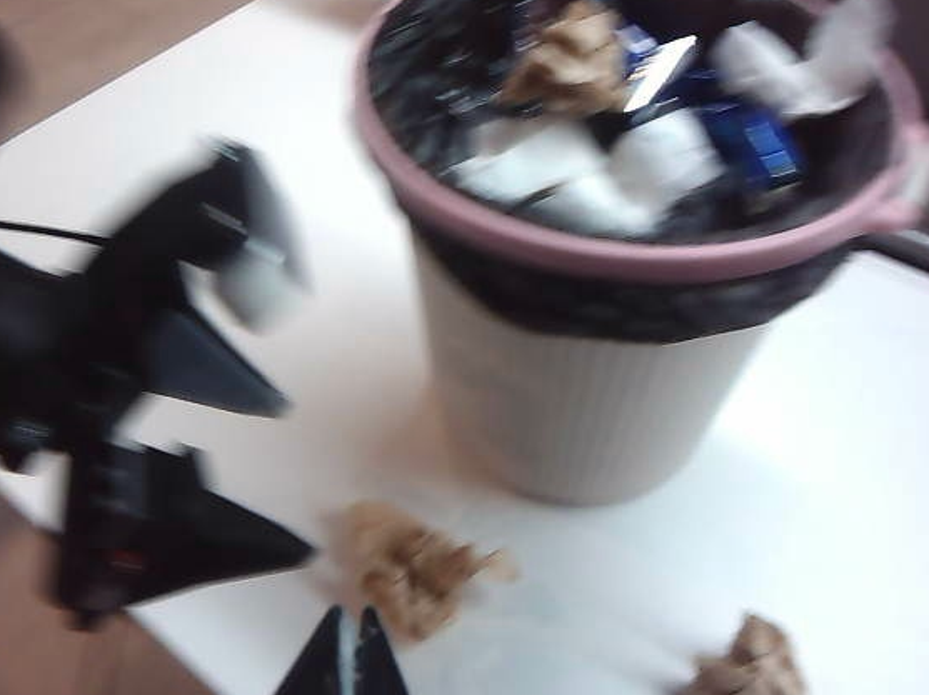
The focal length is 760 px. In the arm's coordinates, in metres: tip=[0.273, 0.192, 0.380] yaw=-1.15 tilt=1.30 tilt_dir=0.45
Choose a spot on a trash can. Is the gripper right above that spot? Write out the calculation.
Trash can: at (587, 355)
Spot straight below the gripper: below the picture
Error right in the picture ≈ 0.067 m
Error up in the picture ≈ 0.185 m
Picture right, in the arm's axes = (cos(yaw), sin(yaw)) = (cos(-1.15), sin(-1.15)) = (0.408, -0.913)
Picture up, in the arm's axes = (-sin(yaw), cos(yaw)) = (0.913, 0.408)
Move = error right × picture right + error up × picture up = 0.067 × (0.408, -0.913) + 0.185 × (0.913, 0.408) = (0.196, 0.014) m
Goal = tip + move = (0.273, 0.192) + (0.196, 0.014) = (0.469, 0.206) m
Distance to move = √(0.196² + 0.014²) = 0.196 m
Lined up (within 0.02 m)? 0.196 ≥ 0.02, so no
